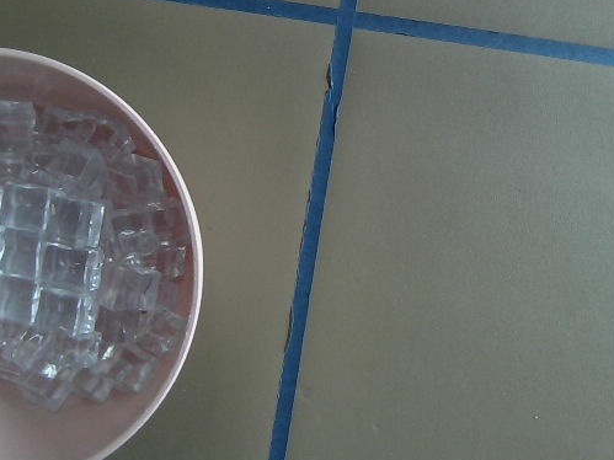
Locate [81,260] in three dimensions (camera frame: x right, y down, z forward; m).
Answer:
(-0.118, 0.016, 0.300)

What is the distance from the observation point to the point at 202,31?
13.60 inches

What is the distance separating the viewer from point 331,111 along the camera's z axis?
13.60 inches

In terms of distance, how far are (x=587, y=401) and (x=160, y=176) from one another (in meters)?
0.29

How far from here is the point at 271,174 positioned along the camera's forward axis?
34.9 cm

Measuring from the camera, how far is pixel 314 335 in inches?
13.92

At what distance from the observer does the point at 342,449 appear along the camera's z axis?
1.170ft

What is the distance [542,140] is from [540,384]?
149mm

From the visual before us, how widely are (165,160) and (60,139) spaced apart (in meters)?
0.08

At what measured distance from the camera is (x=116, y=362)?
30.9cm

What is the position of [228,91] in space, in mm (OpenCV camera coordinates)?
(-48, -85, 347)

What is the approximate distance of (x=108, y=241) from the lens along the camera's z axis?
0.990ft

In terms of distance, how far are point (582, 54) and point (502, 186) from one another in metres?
0.09

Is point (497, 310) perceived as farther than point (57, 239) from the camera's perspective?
Yes

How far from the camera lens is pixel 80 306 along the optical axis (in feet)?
0.99

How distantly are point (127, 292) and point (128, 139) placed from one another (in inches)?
3.20

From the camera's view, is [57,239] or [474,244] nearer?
[57,239]

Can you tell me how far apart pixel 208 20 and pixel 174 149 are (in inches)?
3.22

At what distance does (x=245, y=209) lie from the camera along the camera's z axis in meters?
0.35

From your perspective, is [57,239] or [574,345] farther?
[574,345]

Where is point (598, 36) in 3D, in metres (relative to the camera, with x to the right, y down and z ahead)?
(0.176, -0.117, 0.337)
